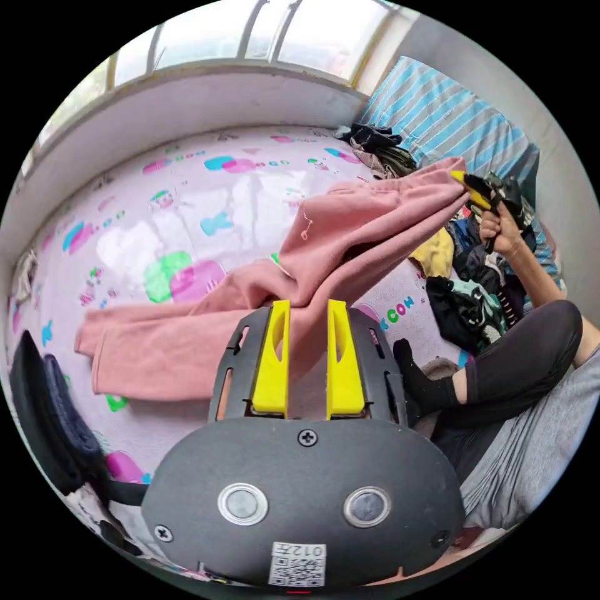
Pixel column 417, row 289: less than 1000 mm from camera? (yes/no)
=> Yes
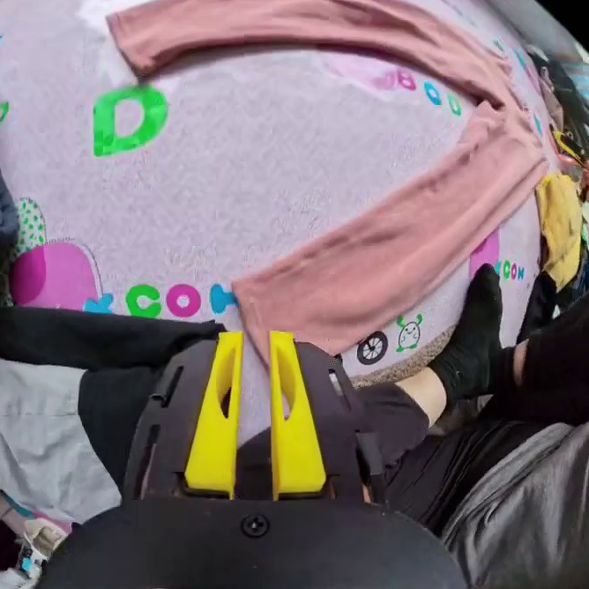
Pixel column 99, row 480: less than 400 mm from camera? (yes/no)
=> Yes
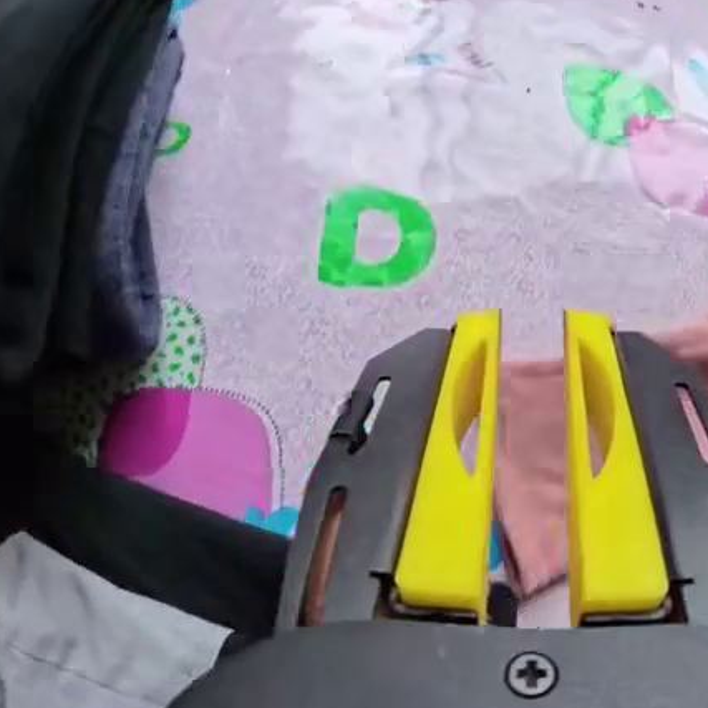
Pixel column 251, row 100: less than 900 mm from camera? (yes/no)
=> Yes
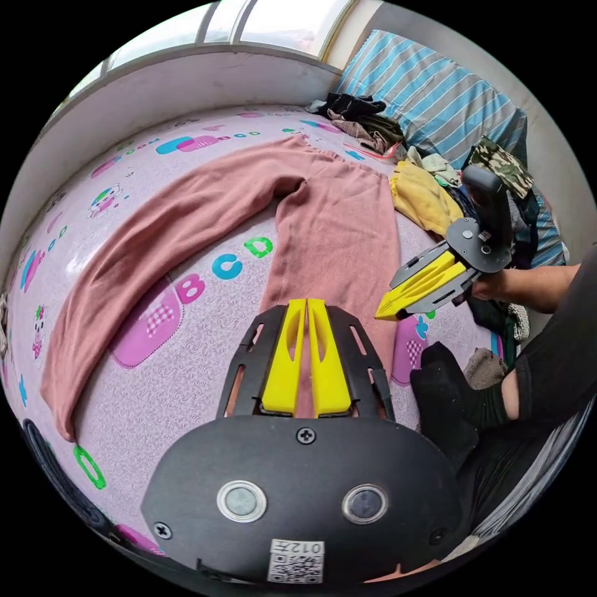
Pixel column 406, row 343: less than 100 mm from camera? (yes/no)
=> No
